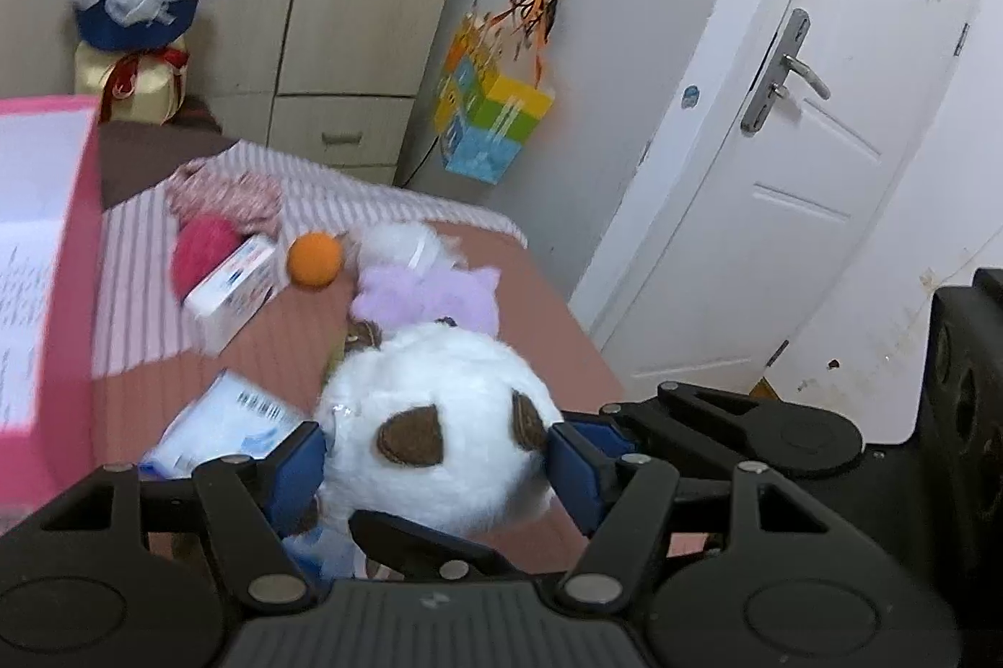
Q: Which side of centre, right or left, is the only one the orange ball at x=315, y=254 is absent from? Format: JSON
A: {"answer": "right"}
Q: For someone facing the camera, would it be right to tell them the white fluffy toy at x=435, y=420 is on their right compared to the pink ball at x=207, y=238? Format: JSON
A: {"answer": "no"}
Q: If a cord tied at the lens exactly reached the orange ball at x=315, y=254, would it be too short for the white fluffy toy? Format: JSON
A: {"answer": "no"}
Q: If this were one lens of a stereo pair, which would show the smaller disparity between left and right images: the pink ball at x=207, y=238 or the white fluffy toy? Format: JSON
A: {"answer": "the pink ball"}
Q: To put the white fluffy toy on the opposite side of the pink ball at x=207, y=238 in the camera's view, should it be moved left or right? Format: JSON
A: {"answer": "left"}
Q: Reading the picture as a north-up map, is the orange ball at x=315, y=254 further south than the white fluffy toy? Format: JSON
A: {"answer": "no"}
